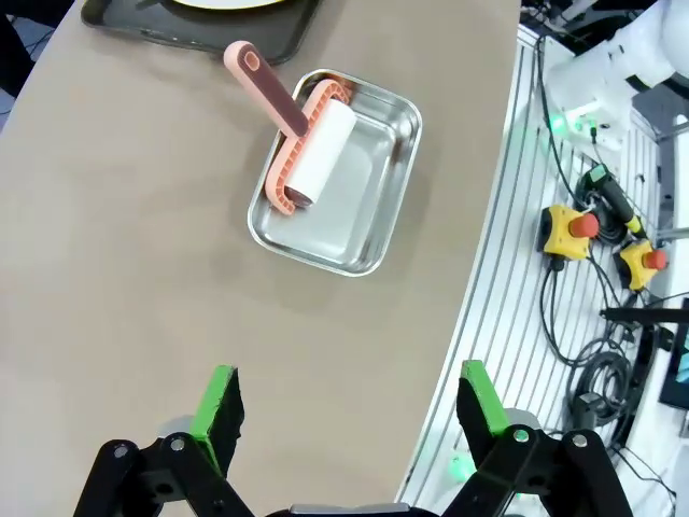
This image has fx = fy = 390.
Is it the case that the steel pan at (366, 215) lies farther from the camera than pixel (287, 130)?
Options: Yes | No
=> Yes
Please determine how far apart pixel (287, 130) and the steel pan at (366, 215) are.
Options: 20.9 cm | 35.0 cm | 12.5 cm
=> 12.5 cm
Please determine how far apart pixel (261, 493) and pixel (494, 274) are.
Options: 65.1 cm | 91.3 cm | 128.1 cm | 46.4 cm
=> 46.4 cm
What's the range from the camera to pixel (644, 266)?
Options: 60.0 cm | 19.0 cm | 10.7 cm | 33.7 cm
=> 60.0 cm
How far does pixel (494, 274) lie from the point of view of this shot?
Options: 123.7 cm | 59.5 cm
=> 59.5 cm
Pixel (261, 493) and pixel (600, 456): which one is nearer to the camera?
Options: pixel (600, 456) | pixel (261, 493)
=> pixel (600, 456)
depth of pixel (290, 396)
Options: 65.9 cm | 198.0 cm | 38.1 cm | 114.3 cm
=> 38.1 cm
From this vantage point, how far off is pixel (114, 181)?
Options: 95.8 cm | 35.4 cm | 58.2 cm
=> 35.4 cm
